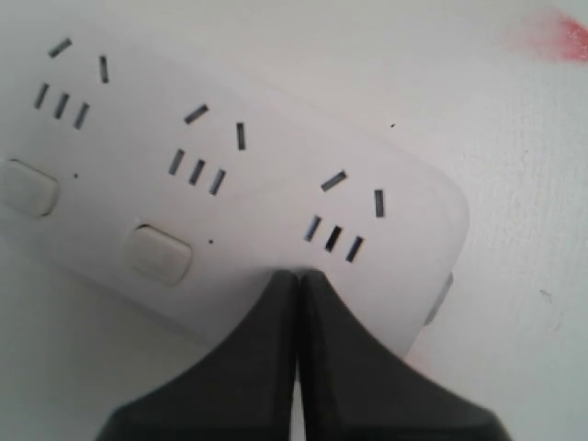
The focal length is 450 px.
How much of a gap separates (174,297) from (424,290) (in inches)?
2.64

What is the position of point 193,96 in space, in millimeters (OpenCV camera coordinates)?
(-26, -27, 119)

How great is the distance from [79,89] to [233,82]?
4.1 centimetres

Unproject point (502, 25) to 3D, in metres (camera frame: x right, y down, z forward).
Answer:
(0.059, -0.050, 0.129)

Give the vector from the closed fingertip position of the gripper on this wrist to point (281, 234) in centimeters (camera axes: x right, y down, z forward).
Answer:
(-0.5, -2.5, 0.0)

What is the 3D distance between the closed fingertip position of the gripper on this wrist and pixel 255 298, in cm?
1.4

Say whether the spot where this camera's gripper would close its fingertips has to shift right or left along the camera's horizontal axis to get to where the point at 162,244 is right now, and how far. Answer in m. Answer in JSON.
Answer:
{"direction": "left", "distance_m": 0.037}

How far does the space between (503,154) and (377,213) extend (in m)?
0.042

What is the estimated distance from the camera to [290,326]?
0.089 metres

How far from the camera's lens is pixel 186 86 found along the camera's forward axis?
0.119 meters

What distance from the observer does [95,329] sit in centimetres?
13.5

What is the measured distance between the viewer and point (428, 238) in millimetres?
118

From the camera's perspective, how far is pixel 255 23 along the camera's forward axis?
5.13 inches

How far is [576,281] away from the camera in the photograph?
0.131m

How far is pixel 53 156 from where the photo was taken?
0.123m

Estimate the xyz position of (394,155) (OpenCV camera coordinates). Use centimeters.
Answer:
(2.7, -1.2, 11.9)

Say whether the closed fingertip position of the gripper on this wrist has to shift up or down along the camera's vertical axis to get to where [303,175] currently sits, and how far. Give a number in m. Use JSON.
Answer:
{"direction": "up", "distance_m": 0.040}

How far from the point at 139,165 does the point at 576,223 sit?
0.123m

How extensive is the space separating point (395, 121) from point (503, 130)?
30mm

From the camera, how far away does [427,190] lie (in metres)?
0.118

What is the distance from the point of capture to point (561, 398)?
13.3 centimetres
